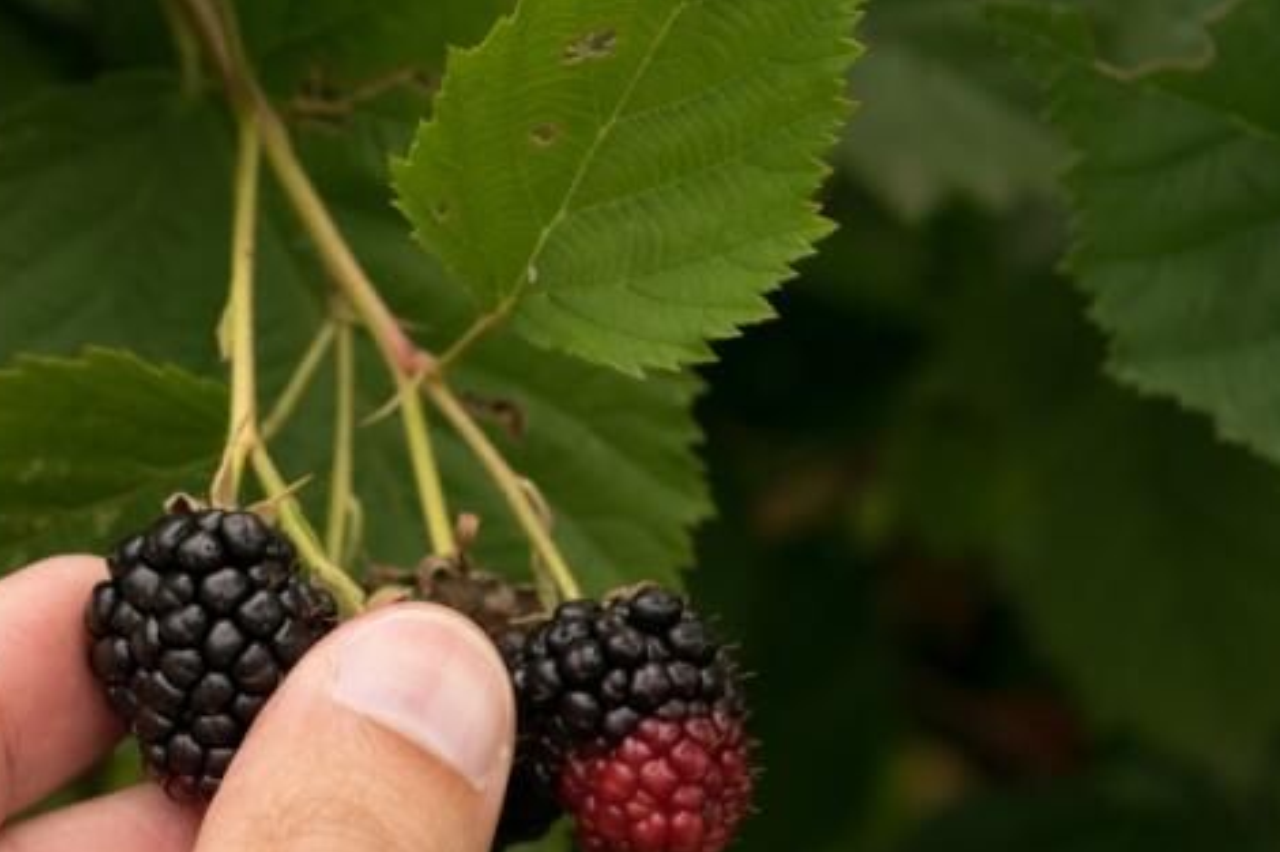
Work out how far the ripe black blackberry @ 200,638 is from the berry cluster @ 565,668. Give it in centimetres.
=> 2.9
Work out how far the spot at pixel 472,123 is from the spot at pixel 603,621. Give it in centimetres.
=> 4.1
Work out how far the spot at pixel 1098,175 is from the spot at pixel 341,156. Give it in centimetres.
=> 6.8
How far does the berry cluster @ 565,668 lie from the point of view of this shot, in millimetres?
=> 317
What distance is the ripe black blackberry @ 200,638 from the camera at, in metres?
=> 0.315
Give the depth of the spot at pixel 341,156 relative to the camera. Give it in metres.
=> 0.370
